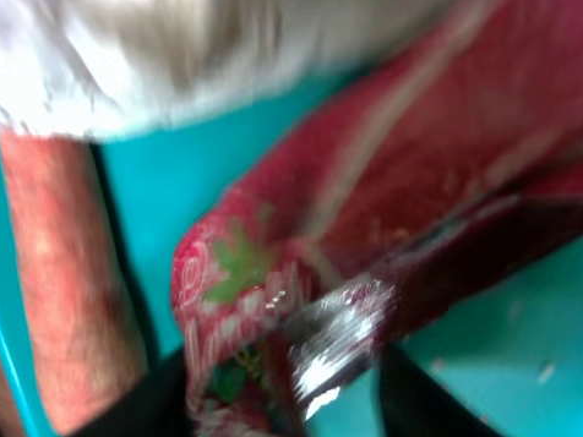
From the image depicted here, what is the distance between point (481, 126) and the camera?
0.068 meters

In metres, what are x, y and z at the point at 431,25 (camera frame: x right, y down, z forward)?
(0.024, -0.033, 0.068)

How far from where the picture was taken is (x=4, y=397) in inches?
6.45

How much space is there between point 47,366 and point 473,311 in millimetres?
105

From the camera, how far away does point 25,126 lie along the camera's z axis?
0.212 ft

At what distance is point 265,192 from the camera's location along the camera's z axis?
7.2cm

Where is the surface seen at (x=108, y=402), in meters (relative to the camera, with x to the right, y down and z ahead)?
(-0.049, 0.049, 0.105)

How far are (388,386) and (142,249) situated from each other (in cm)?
7.1

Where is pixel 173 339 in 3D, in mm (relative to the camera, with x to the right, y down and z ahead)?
(-35, 36, 117)

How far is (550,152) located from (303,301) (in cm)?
5.0

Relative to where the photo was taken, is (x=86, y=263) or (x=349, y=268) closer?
(x=349, y=268)

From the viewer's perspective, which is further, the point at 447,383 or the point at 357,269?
the point at 447,383

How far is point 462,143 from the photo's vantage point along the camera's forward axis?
6.9 centimetres

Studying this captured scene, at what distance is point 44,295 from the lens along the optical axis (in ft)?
0.316

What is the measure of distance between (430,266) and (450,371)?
0.112 ft

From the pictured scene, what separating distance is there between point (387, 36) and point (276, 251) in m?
0.042

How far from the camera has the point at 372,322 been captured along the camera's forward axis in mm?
83

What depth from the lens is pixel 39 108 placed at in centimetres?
6.1

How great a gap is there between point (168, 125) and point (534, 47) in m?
0.074

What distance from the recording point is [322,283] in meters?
0.069

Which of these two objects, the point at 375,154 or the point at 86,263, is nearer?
the point at 375,154
